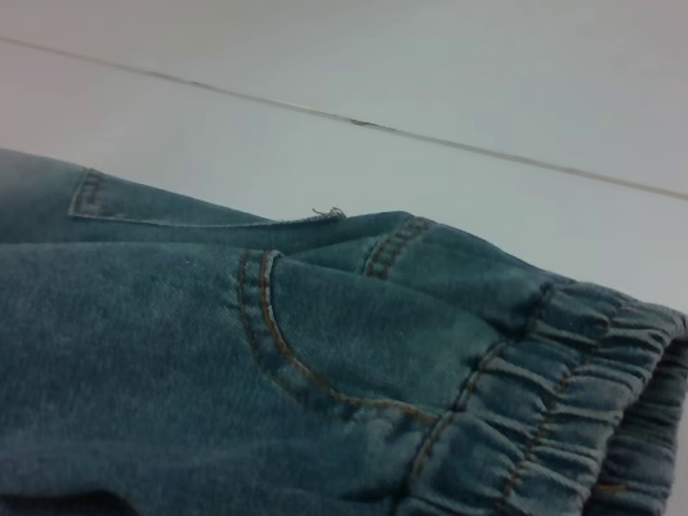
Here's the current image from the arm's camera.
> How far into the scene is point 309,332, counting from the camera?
0.275 metres.
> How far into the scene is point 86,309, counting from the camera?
0.283 metres.
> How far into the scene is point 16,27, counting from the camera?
0.539 metres.
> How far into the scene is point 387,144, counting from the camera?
0.391 metres.
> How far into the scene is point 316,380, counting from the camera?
0.265 metres.
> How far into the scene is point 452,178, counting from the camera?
0.363 metres.
